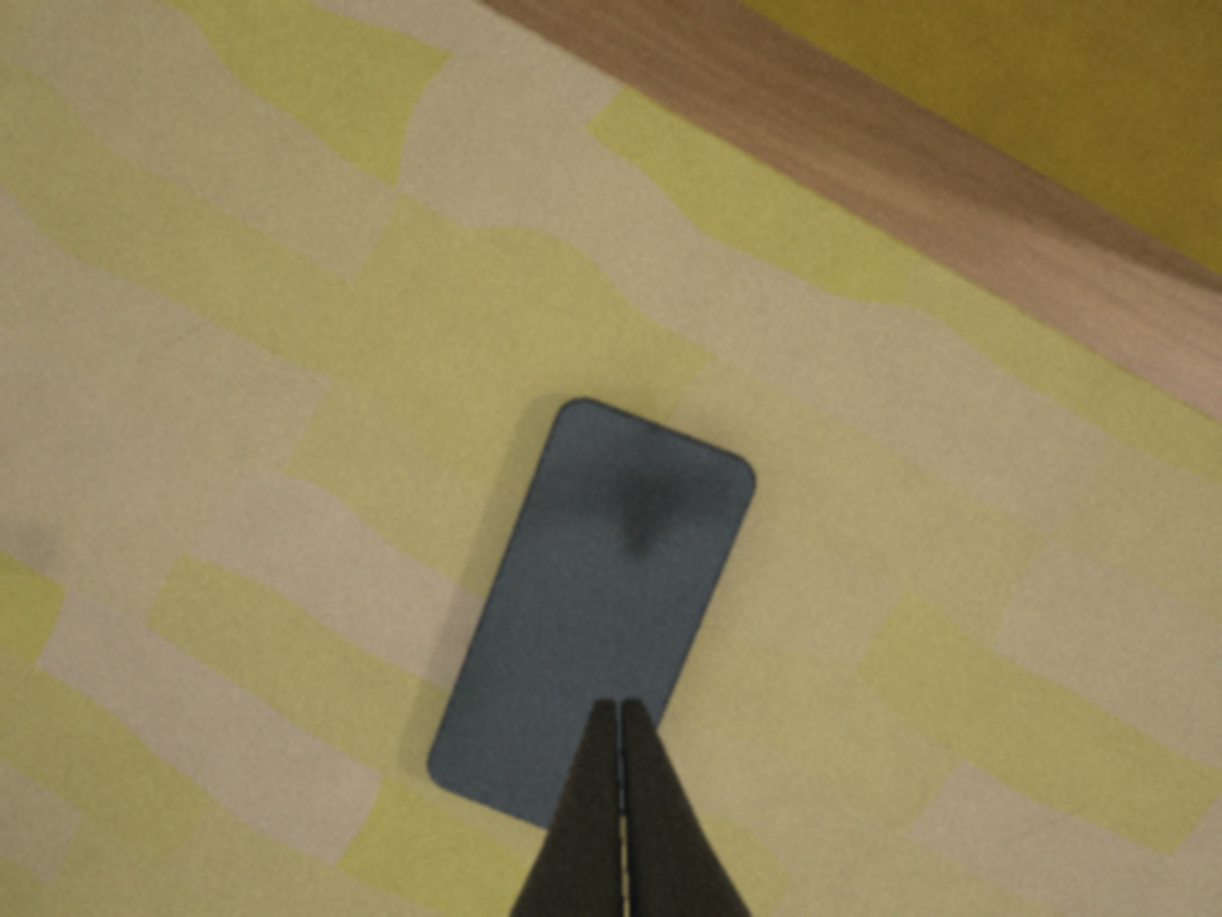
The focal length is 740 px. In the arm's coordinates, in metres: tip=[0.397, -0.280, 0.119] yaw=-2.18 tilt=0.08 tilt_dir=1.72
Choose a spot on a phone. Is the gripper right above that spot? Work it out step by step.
Phone: pixel (588, 600)
Going straight down, the gripper lands at: (629, 603)
Gap right in the image ~ -0.015 m
Gap up in the image ~ 0.001 m
Image right, in the arm's axes = (cos(yaw), sin(yaw)) = (cos(-2.18), sin(-2.18)) = (-0.572, -0.820)
Image up, in the arm's axes = (-sin(yaw), cos(yaw)) = (0.820, -0.572)
Move = gap right * image right + gap up * image up = -0.015 * (-0.572, -0.820) + 0.001 * (0.820, -0.572) = (0.009, 0.012) m
Goal = tip + move = (0.397, -0.280) + (0.009, 0.012) = (0.406, -0.268) m
Length of the move = sqrt(0.009**2 + 0.012**2) = 0.015 m
Lined up (within 0.02 m)? 0.015 < 0.02, so yes
